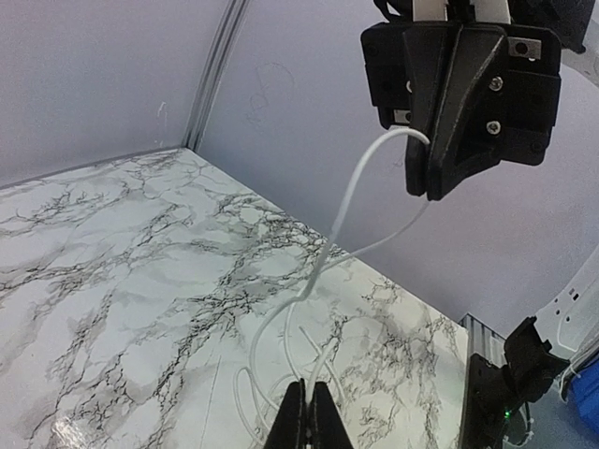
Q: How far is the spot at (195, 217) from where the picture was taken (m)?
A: 0.474 m
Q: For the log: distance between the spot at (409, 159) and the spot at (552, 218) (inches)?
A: 20.9 in
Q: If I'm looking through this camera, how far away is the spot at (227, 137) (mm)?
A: 682 mm
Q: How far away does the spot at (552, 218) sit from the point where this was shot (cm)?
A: 43.9 cm
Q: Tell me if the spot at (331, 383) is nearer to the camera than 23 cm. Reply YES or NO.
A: NO
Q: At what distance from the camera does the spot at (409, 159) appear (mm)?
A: 92 mm
